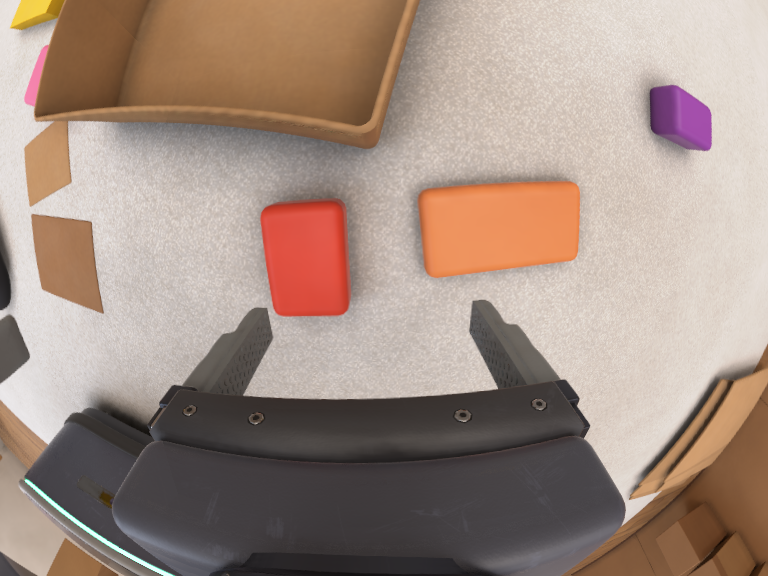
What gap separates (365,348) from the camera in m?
0.312

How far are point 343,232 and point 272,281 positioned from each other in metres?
0.073

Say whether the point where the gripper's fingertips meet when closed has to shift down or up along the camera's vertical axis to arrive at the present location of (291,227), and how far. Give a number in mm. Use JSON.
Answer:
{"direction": "up", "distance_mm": 65}

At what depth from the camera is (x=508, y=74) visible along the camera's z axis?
0.211 meters

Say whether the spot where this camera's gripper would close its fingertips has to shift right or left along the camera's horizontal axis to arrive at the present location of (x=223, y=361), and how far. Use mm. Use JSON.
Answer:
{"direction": "left", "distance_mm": 57}

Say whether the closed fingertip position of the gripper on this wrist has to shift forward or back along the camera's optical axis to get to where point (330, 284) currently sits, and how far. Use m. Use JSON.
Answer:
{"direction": "forward", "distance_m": 0.083}

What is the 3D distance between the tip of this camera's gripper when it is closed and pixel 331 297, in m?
0.095

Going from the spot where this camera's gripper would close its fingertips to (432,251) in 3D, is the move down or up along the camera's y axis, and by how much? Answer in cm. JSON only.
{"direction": "up", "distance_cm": 4.9}

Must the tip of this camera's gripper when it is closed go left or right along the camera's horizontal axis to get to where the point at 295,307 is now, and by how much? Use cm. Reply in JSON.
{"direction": "left", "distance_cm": 6.8}

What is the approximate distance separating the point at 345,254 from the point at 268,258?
0.064 meters

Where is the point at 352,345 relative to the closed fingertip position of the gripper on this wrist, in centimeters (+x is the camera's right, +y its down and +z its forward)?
(-2.5, 4.2, 14.8)

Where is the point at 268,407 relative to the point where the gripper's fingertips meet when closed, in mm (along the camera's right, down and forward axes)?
(-22, 13, -93)

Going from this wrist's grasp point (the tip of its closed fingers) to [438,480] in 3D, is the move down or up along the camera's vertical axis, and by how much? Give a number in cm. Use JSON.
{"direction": "down", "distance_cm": 1.9}

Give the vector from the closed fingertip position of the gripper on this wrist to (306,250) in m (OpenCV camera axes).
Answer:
(-0.053, -0.047, 0.072)

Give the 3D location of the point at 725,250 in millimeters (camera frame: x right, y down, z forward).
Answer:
(573, -63, 274)

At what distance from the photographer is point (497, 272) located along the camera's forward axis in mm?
283

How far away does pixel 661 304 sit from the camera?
0.305 metres

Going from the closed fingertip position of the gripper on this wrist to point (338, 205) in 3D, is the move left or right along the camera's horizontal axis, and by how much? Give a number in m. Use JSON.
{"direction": "left", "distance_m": 0.027}

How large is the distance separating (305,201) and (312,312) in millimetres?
93

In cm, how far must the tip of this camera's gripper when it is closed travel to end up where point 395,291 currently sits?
12.8
